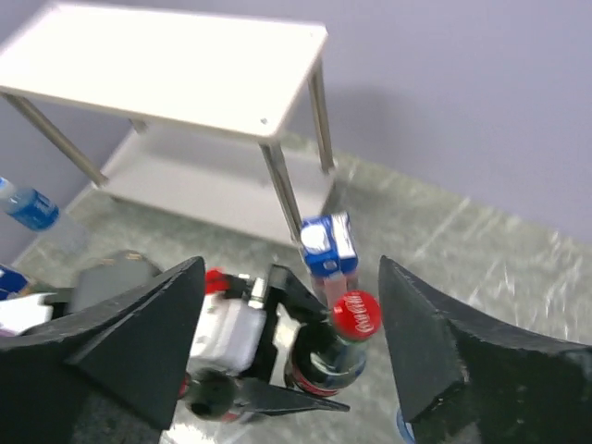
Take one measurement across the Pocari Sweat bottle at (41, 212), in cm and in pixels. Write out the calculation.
Physical size ≈ 6.6 cm
Edges: (31, 230), (50, 199)
Size in the image = √((50 - 31)² + (230 - 199)²) = 36 px
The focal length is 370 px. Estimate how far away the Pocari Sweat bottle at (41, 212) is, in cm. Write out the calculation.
Distance from the camera = focal length · physical size / size in the image = 370 · 6.6 / 36 = 67.8 cm
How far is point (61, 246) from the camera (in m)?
0.76
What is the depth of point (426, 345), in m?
0.09
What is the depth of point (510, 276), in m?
0.63
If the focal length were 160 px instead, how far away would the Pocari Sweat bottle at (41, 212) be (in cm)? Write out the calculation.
Distance from the camera = focal length · physical size / size in the image = 160 · 6.6 / 36 = 29.3 cm
